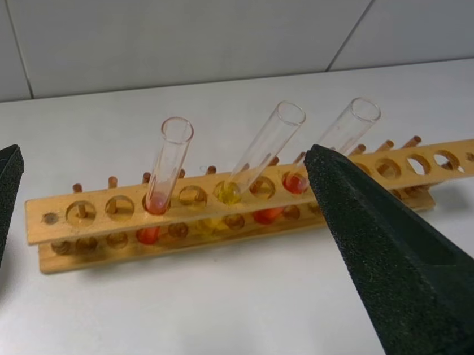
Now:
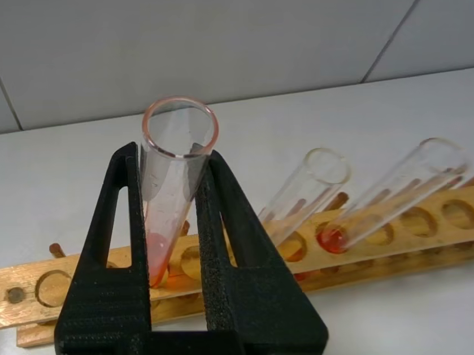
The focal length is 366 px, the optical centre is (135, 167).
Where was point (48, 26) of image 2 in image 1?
[68, 7]
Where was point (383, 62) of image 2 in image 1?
[343, 54]
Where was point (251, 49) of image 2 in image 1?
[236, 37]
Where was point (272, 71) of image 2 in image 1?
[251, 57]
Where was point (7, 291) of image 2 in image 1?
[43, 215]
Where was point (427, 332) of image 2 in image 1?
hidden
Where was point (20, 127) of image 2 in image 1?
[32, 96]
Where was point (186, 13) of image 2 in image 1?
[184, 2]
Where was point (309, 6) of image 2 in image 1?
[285, 3]
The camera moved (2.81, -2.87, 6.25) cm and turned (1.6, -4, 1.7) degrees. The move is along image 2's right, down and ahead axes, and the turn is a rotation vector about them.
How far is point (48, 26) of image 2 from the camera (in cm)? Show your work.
Same point in image 1: (68, 7)
Lens distortion: small
With the camera's turn undone = (68, 7) rotated by (-1.6, 4, -1.7) degrees = (90, 22)
Parallax in x = 90 - 48 = 42 px
Pixels from centre = 90 - 135 = -45 px
Depth = (focal length × move right - pixels from centre × move ahead) / parallax = (366 × 2.81 - (-45) × 6.25) / 42 = (1028.46 - (-281.25)) / 42 = 1309.71 / 42 = 31.2 cm
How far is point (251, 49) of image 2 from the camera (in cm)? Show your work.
Same point in image 1: (236, 37)
Lens distortion: small
With the camera's turn undone = (236, 37) rotated by (-1.6, 4, -1.7) degrees = (259, 42)
Parallax in x = 259 - 251 = 8 px, too small to triangulate
Estimated depth ≈ 36.3 cm
